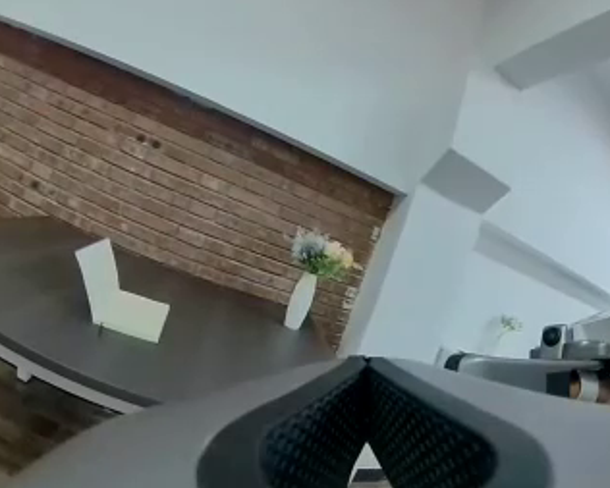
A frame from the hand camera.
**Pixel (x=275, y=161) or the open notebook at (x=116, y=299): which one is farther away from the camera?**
Pixel (x=275, y=161) is the more distant one.

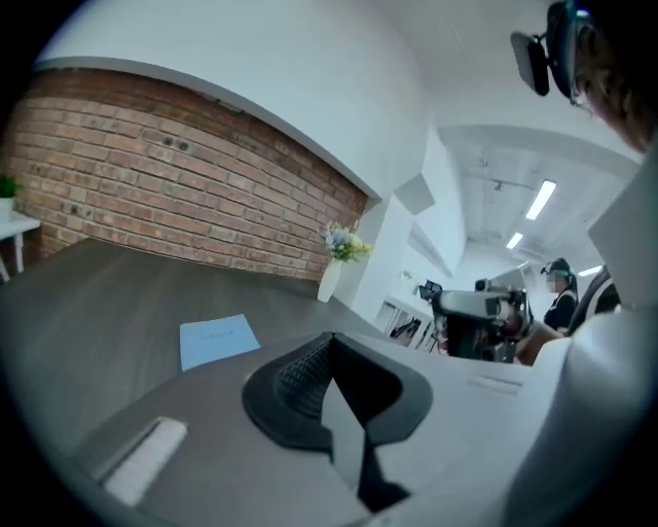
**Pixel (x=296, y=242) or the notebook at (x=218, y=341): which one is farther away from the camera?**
Pixel (x=296, y=242) is the more distant one.

